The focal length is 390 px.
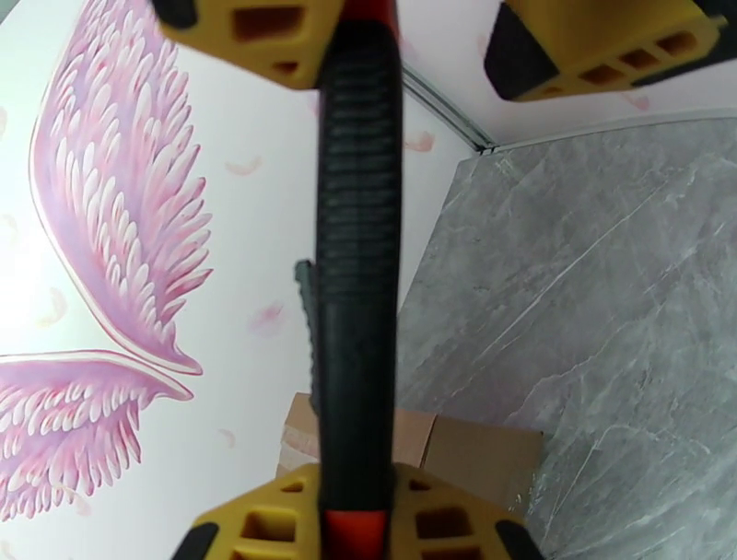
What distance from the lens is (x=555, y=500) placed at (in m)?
0.292

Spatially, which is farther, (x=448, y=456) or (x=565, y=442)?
(x=565, y=442)

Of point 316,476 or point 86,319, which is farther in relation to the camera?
point 86,319

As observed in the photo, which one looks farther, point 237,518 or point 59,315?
point 59,315

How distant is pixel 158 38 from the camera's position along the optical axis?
43.9cm

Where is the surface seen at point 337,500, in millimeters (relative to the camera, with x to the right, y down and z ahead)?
(-4, 40, 64)

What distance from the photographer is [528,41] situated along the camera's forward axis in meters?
0.066

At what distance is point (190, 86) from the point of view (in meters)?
0.478

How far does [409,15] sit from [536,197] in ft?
1.112

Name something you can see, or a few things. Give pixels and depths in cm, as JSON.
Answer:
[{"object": "black ribbed handle", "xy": [357, 230], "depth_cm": 5.8}]

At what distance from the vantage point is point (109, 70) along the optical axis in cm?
41.3

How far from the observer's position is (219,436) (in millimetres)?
540

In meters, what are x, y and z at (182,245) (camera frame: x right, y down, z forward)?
(-0.250, -0.059, 0.503)

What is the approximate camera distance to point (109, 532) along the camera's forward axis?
0.446m

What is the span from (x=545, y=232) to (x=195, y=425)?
22.47 inches

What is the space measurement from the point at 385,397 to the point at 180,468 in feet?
1.964

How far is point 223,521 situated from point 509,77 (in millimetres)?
115

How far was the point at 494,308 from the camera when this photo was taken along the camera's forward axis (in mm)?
487
